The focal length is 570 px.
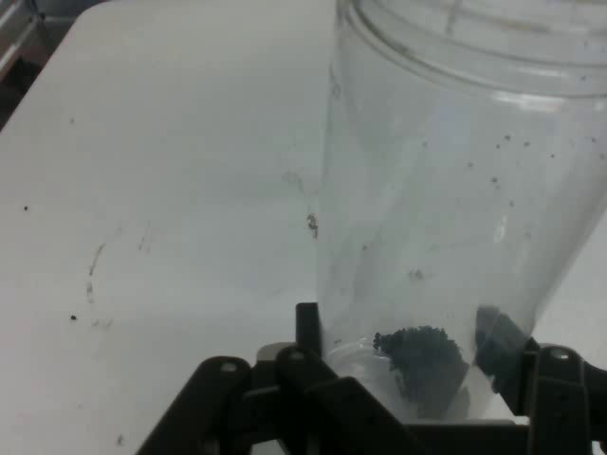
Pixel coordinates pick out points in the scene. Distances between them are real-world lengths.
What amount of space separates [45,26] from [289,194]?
52.4cm

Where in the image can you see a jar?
(402, 331)

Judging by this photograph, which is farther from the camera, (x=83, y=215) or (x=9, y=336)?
(x=83, y=215)

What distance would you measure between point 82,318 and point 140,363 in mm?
43

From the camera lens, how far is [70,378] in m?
0.257

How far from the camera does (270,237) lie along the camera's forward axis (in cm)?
30.9

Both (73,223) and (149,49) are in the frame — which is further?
(149,49)

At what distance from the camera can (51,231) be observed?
1.060 feet

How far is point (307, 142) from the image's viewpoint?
364 mm

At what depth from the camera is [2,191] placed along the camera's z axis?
0.351m

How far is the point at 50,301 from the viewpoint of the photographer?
0.288 metres

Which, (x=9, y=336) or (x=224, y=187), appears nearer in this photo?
(x=9, y=336)

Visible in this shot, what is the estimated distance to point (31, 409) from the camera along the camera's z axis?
0.813 ft

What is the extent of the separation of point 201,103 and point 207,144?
1.84 inches

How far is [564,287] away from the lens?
273 mm

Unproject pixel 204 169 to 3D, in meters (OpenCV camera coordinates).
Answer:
(-0.061, -0.036, 0.353)

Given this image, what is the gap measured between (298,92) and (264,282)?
0.170 metres

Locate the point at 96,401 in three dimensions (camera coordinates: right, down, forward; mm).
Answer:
(-89, 75, 249)
